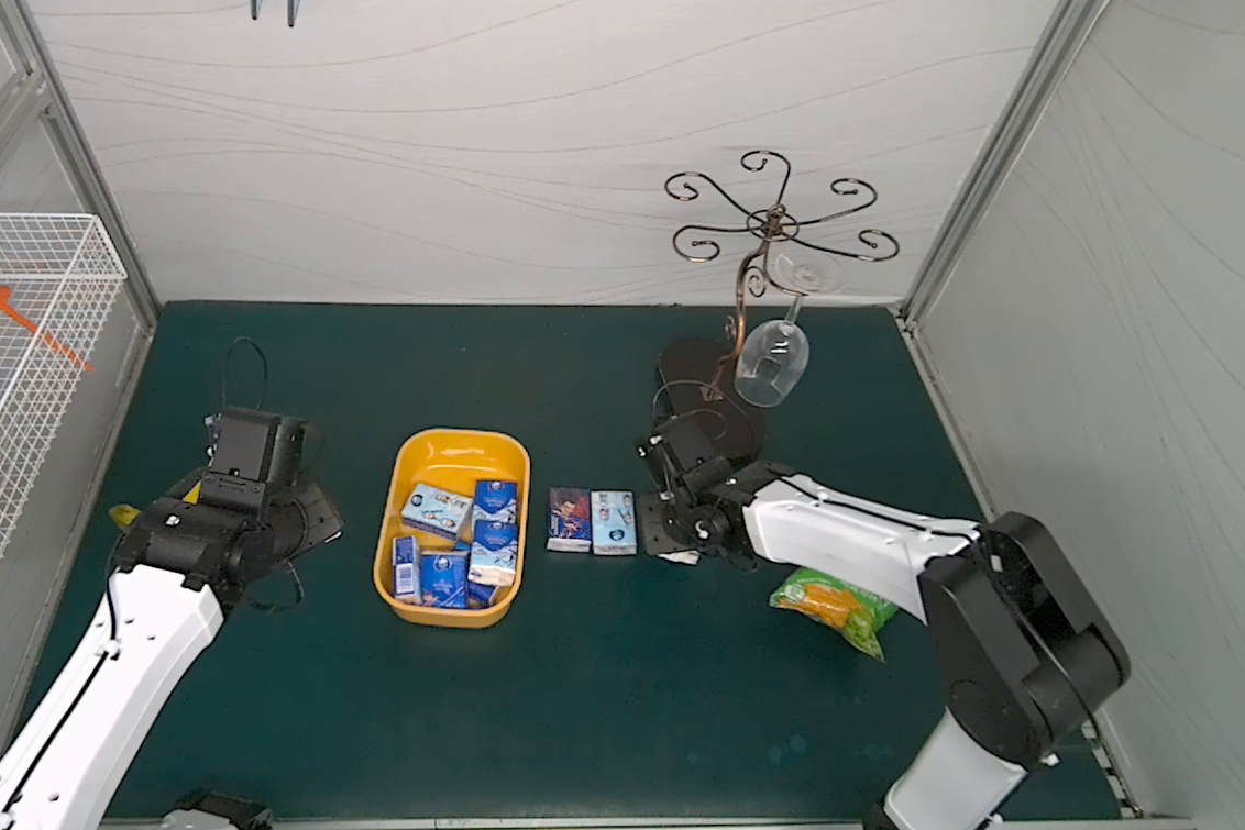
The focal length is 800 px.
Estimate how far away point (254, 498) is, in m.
0.587
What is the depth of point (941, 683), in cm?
51.1
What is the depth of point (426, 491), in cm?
99.8
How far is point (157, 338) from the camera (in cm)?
120.7
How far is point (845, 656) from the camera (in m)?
0.875
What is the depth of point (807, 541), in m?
0.609
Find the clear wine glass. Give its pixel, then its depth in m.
(772, 363), 0.907 m
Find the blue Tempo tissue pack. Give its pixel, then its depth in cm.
(442, 576), 89.4 cm
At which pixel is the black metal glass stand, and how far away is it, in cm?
(697, 378), 111.5 cm
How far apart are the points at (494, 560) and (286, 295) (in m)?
0.585
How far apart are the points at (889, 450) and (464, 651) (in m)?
0.628
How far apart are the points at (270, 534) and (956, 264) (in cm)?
106.0
